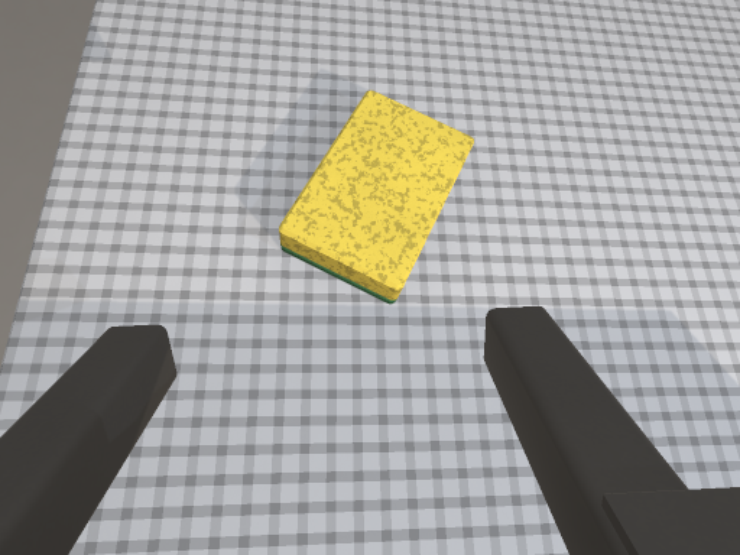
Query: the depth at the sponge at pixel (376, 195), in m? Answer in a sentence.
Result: It's 0.266m away.
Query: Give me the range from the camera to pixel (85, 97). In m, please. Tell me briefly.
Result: 0.298m.
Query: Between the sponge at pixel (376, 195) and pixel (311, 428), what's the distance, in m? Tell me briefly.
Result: Just about 0.128m.
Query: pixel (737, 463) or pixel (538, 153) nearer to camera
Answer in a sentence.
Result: Pretty sure it's pixel (737, 463).
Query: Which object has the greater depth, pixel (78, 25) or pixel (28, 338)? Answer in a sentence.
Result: It would be pixel (78, 25).
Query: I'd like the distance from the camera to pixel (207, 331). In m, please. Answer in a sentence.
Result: Pixel (207, 331) sits about 0.254m away.
